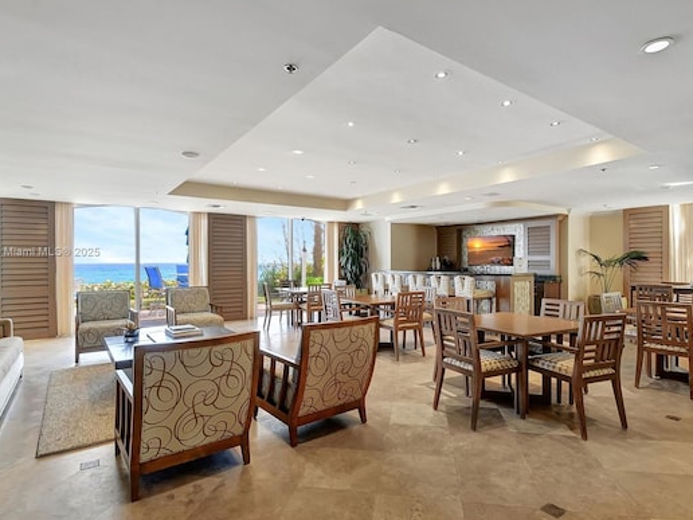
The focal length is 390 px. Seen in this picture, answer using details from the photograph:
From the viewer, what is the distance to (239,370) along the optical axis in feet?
8.34

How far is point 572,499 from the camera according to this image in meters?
2.25

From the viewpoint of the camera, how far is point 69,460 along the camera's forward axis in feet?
9.37

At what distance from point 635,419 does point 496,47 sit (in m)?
3.32

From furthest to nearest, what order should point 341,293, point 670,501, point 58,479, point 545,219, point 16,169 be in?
point 545,219
point 341,293
point 16,169
point 58,479
point 670,501

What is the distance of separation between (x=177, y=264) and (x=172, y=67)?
7446mm

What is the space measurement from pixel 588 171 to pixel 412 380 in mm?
3443

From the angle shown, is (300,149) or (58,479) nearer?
(58,479)

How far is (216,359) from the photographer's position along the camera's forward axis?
2.43 meters

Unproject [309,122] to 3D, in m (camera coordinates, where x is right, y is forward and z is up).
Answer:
(-0.38, 3.95, 1.41)

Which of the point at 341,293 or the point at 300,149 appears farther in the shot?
the point at 341,293

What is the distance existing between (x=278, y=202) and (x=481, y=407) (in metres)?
5.55

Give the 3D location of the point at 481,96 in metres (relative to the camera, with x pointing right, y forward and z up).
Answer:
(1.17, 3.27, 1.42)

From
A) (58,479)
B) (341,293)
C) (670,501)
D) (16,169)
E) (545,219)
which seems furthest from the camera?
(545,219)

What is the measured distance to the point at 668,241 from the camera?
25.1 feet

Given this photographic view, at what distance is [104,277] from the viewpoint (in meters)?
8.83

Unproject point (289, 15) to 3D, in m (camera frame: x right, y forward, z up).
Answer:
(-0.26, 1.75, 1.12)

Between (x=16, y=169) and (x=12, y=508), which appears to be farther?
(x=16, y=169)

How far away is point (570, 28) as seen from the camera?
5.99 ft

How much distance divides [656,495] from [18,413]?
16.8 ft

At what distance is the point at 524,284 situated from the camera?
7858 mm

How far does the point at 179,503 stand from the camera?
2.31 meters

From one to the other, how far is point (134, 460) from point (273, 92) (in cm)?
242
